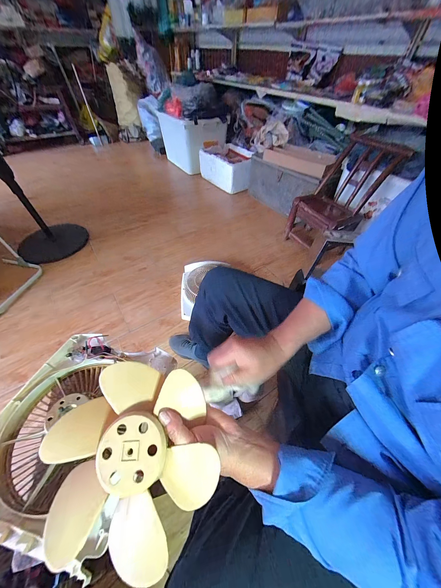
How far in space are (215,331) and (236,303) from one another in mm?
175

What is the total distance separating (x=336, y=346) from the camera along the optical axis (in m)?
0.39

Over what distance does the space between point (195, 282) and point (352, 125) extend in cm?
161.2

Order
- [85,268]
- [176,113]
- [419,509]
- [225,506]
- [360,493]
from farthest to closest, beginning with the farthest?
1. [176,113]
2. [85,268]
3. [225,506]
4. [360,493]
5. [419,509]

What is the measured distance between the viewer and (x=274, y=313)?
535 millimetres

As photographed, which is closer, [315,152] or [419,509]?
[419,509]

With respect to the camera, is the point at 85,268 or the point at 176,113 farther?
the point at 176,113

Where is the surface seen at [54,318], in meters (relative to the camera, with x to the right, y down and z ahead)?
(-0.887, 0.131, 1.111)

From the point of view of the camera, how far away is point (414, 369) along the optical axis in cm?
22.2

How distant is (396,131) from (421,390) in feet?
6.55

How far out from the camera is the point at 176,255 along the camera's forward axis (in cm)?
144.8

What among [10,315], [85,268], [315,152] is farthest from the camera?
[315,152]

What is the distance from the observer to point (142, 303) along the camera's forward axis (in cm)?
118.1

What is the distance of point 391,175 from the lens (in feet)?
3.97

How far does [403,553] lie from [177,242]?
1.58m

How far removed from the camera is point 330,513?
0.807 feet

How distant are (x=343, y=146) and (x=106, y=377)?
201.2 centimetres

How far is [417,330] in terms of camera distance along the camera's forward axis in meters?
0.21

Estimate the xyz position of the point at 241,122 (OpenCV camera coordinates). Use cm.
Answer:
(20.0, -165.5, 200.7)

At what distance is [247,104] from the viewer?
6.440ft

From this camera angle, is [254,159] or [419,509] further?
[254,159]

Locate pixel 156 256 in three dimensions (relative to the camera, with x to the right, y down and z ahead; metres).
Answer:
(-0.441, -0.261, 1.433)

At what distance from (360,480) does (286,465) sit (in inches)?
3.97
